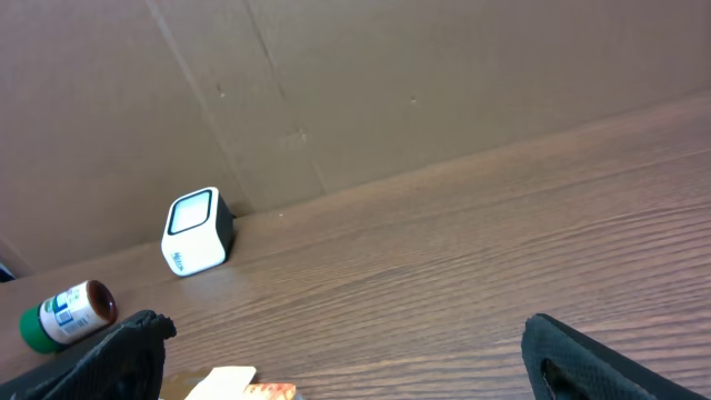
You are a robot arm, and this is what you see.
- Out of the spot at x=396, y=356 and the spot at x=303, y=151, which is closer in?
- The spot at x=396, y=356.
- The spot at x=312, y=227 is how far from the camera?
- 0.560 m.
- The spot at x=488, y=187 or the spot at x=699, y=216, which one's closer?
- The spot at x=699, y=216.
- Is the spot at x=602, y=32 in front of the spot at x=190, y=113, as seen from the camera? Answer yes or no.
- Yes.
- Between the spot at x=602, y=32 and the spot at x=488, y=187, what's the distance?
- 0.280 m.
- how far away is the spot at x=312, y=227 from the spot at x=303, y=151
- 0.145 m.
